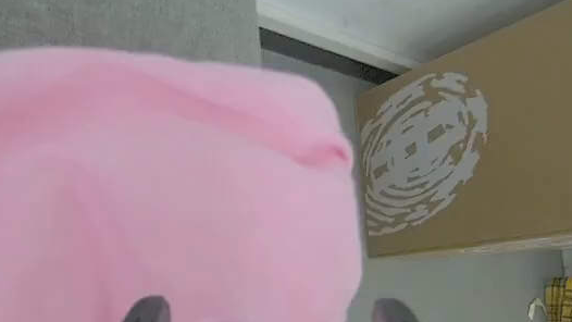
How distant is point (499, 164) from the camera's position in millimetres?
658

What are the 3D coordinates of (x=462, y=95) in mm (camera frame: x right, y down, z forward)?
(228, -82, 725)

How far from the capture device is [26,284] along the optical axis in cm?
16.7

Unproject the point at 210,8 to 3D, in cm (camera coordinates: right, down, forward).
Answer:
(-3.8, -7.4, 27.8)

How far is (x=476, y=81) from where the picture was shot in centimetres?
71.0

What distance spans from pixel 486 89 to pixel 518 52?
0.176 feet

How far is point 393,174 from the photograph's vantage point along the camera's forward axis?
2.573ft

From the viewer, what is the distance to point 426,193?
73.8 centimetres

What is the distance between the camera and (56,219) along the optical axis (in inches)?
7.03

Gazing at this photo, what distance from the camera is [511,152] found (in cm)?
64.7

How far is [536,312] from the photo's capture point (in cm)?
96.3

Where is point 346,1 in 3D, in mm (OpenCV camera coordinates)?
(71, -187, 680)

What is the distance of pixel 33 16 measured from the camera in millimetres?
205
